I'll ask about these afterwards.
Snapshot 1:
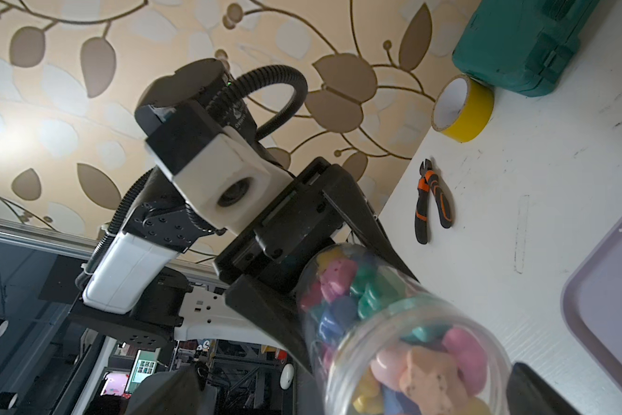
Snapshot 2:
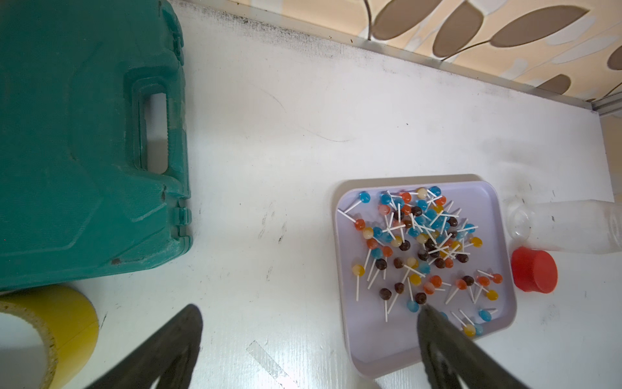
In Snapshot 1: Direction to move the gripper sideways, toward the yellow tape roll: right.
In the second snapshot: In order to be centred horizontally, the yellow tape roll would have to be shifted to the right.
